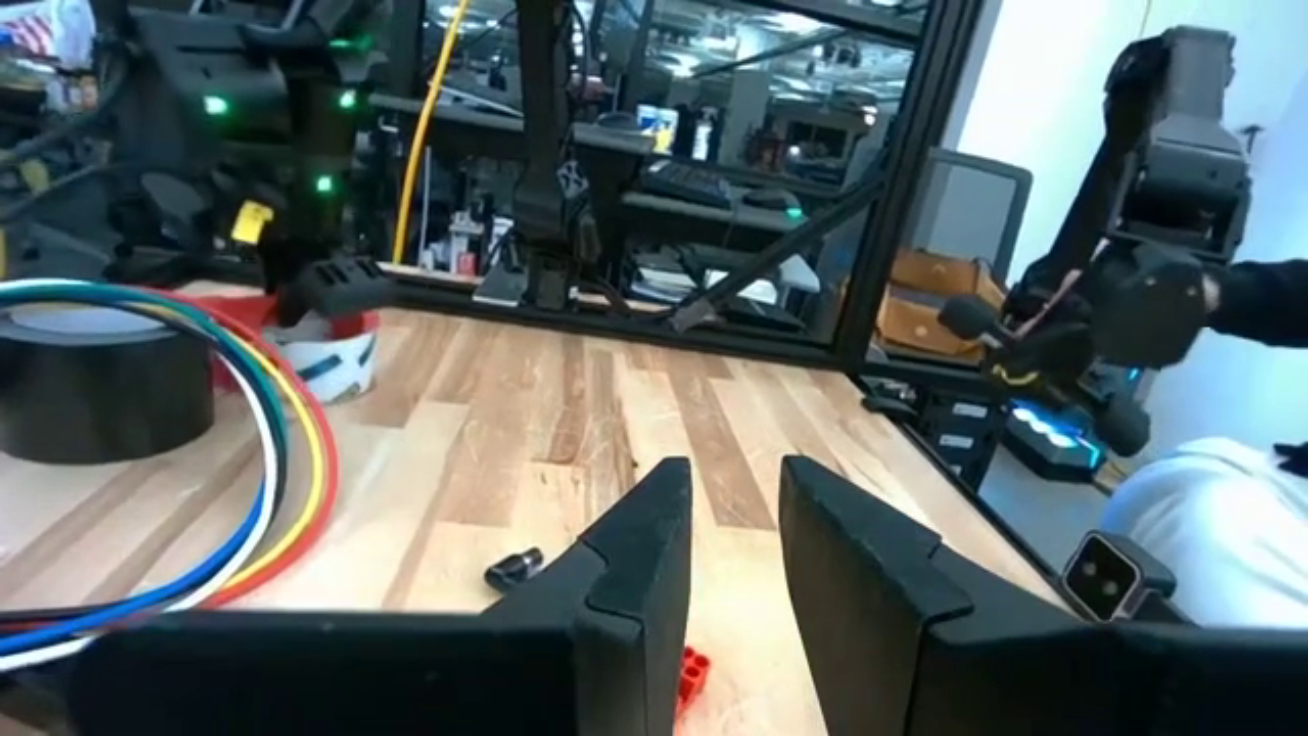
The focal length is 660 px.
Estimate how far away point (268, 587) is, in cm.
31.3
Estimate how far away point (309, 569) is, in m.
0.330
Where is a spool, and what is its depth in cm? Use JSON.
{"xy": [107, 377], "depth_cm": 35.9}
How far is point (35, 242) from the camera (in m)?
2.849
